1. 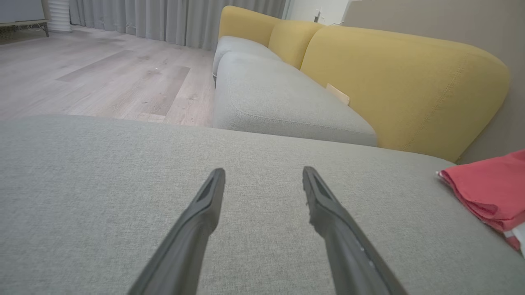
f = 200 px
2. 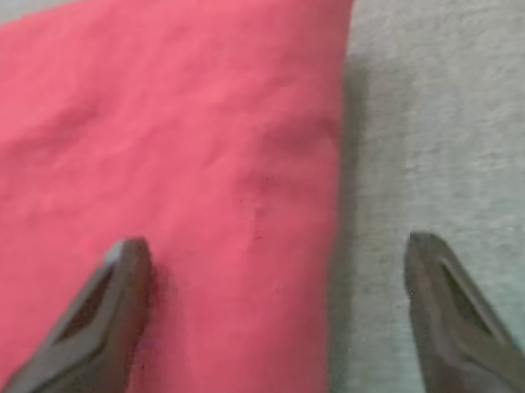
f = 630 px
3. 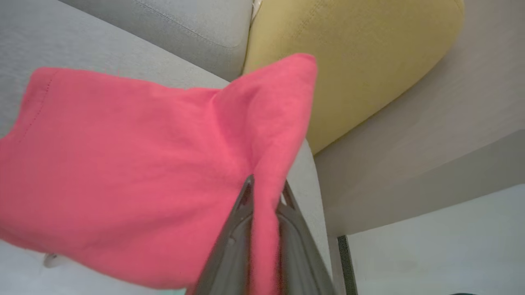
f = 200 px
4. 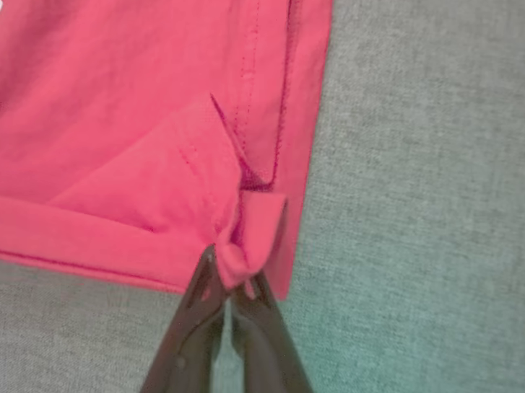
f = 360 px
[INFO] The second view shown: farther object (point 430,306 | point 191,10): point 191,10
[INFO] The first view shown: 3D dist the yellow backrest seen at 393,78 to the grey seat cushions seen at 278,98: 0.45 m
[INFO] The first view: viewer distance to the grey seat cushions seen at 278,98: 0.66 m
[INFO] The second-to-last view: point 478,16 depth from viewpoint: 0.34 m
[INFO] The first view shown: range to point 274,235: 0.20 m
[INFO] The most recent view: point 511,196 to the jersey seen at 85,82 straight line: 0.16 m
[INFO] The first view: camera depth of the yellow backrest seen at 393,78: 0.73 m
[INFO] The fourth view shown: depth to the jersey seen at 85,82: 0.14 m
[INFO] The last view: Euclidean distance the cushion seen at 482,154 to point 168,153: 0.11 m
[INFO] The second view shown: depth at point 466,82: 0.13 m
